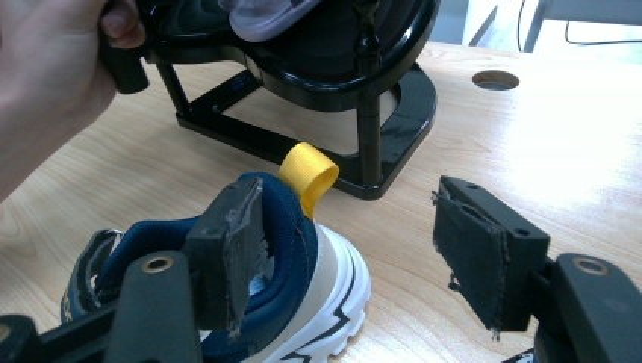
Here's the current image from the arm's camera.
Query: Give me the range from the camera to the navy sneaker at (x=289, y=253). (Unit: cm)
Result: 13.6 centimeters
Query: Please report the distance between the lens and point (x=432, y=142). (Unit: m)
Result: 0.310 meters
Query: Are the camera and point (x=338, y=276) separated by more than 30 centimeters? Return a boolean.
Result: False
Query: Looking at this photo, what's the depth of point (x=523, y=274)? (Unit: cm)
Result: 7.1 centimeters
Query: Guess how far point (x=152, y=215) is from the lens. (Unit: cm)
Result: 28.6 centimeters
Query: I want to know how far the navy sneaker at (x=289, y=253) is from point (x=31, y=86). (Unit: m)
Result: 0.189 meters
